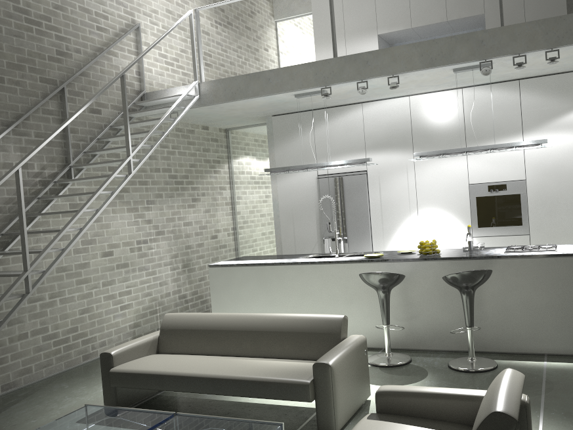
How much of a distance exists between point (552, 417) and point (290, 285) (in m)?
3.25

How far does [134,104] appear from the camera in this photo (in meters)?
7.79

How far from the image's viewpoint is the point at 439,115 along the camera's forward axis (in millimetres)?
7750

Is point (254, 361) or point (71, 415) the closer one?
point (71, 415)

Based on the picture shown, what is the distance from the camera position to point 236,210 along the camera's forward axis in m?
9.89

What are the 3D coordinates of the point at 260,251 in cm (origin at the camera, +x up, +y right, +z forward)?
(-61, -43, 974)

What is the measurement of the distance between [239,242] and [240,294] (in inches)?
117

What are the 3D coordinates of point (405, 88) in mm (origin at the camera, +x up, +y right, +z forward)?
(1614, 1522, 7442)

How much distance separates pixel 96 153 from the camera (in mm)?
6964

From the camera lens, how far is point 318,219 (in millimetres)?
8565

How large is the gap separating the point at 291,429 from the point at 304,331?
2.63 ft

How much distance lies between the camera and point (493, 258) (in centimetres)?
574

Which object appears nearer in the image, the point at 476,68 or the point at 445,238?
the point at 476,68

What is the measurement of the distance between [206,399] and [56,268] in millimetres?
2489

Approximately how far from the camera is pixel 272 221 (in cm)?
961

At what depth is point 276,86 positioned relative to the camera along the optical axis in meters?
7.09

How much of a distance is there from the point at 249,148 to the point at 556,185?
4.78 metres

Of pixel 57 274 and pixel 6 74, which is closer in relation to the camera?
pixel 6 74

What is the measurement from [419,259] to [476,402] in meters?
3.00

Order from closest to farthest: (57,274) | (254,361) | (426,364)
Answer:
(254,361)
(426,364)
(57,274)

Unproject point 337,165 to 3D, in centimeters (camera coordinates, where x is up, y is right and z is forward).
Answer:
(60, 62, 701)

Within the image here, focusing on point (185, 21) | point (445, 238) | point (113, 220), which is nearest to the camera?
point (113, 220)

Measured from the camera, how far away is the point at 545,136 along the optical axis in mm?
7213
